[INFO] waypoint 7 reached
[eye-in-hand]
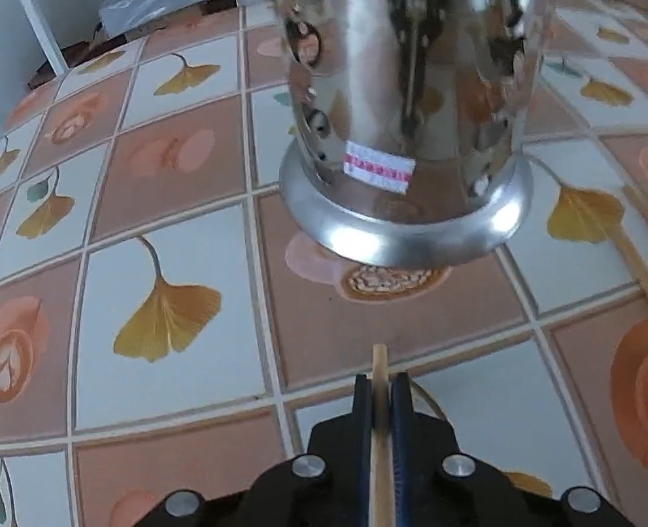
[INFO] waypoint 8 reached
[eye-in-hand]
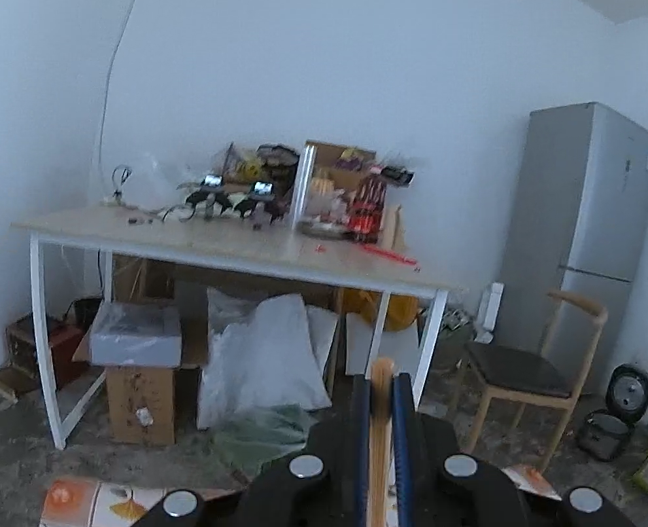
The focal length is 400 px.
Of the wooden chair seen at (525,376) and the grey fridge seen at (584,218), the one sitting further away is the grey fridge.
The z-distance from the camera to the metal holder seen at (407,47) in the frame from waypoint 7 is 93 millimetres.
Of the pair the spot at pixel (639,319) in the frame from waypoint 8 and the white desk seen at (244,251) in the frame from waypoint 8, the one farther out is the spot at pixel (639,319) in the frame from waypoint 8.
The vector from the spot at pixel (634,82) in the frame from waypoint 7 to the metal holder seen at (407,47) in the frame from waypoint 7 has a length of 270 millimetres.
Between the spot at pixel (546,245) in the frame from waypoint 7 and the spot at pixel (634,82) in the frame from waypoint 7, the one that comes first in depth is the spot at pixel (546,245) in the frame from waypoint 7.
